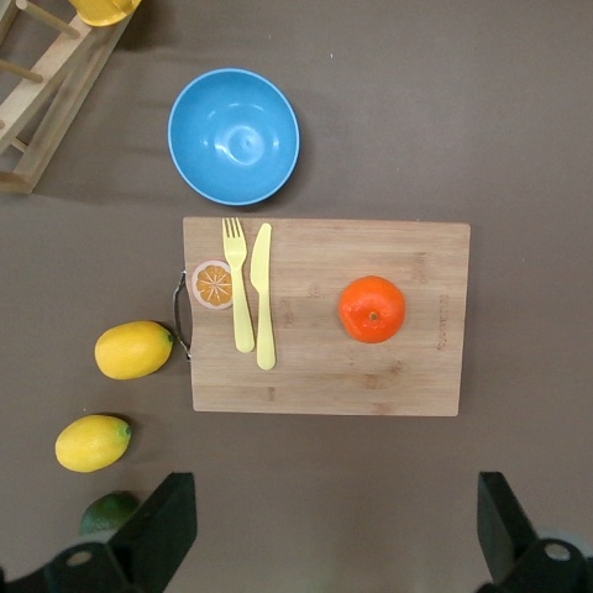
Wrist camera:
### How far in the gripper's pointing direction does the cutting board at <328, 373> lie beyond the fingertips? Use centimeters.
41.7 centimeters.

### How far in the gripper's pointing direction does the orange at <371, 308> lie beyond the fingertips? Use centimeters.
35.0 centimeters.

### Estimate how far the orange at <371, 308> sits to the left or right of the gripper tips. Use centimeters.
Right: 1.3 centimeters.

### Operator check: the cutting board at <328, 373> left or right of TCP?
Left.

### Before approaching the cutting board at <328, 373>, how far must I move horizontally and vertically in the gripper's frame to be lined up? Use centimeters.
Left: 4.0 centimeters and down: 6.2 centimeters.

